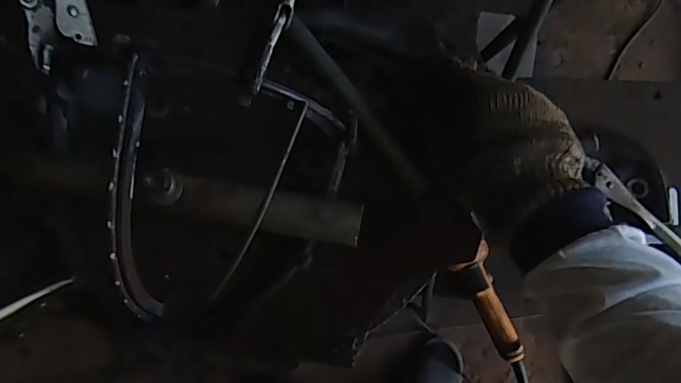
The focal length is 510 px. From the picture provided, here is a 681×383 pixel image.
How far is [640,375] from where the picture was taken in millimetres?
275

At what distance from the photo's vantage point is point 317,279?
16.35 inches

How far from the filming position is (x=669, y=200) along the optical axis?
26.39 inches

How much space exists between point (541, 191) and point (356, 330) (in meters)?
0.173

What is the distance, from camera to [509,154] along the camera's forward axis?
0.346 meters

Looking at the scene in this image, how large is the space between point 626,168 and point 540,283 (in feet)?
1.489

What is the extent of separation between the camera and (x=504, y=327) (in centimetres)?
64.1

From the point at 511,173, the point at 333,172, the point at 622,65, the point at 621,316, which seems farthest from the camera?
the point at 622,65

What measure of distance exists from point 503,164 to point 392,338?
827mm

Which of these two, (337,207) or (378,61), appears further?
(378,61)

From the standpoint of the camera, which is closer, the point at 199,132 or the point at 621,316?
the point at 621,316

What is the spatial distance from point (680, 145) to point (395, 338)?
25.79 inches

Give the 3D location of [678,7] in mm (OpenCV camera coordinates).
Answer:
(831, -452, 1253)

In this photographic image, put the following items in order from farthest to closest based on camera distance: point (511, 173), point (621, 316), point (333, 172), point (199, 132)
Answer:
point (199, 132) → point (333, 172) → point (511, 173) → point (621, 316)

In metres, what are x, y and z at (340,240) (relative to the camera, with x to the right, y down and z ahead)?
(0.000, 0.036, 0.376)

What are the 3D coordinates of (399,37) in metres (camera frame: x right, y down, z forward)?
(0.051, -0.132, 0.439)

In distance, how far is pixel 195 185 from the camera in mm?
387

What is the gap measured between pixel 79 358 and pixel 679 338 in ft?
4.529

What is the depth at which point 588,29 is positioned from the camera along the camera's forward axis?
1311 mm

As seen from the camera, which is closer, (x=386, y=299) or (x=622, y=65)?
(x=386, y=299)

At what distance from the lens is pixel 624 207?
65.8cm

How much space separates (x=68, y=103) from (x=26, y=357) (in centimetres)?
109.1

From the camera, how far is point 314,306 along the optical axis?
0.413 meters
